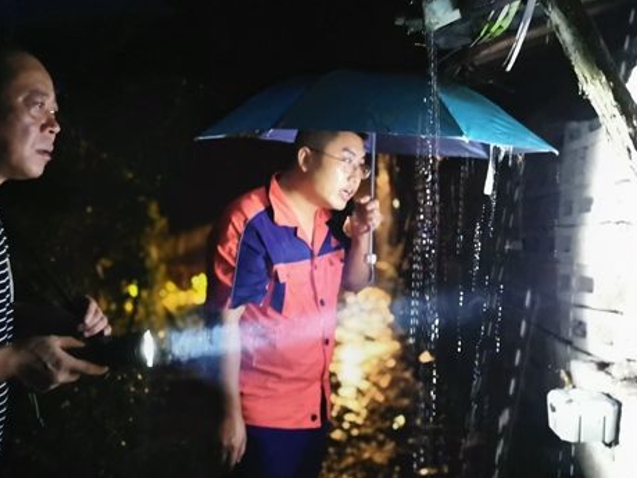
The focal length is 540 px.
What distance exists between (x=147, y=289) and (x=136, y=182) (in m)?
1.32

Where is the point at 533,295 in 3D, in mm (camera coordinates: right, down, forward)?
(2018, 527, 5032)

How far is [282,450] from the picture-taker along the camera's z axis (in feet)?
11.1

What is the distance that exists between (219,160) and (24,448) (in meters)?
4.12

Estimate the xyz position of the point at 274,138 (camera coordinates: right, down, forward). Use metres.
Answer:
(-0.38, -0.87, 4.71)

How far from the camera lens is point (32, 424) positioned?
5.07 meters

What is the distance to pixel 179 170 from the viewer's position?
7163 millimetres

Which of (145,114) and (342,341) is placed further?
(342,341)

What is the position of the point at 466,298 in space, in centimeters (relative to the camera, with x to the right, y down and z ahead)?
(186, 74, 674)

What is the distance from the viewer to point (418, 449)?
6.15 m

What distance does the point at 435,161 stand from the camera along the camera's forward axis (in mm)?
7959

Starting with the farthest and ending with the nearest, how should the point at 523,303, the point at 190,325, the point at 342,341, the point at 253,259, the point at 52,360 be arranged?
the point at 342,341 > the point at 190,325 > the point at 523,303 > the point at 253,259 > the point at 52,360

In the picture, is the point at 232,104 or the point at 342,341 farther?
the point at 342,341

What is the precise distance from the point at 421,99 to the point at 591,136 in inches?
62.8

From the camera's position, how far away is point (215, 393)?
11.2 ft

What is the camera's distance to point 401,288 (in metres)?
10.4

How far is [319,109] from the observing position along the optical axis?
3.29 m

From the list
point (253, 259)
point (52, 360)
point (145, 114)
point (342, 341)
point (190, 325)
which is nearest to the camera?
point (52, 360)

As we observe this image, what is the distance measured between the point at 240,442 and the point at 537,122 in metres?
3.99

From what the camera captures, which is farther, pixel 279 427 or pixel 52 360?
pixel 279 427

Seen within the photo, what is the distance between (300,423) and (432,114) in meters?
2.08

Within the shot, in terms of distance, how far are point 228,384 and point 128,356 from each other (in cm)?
111

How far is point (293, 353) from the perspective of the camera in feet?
11.1
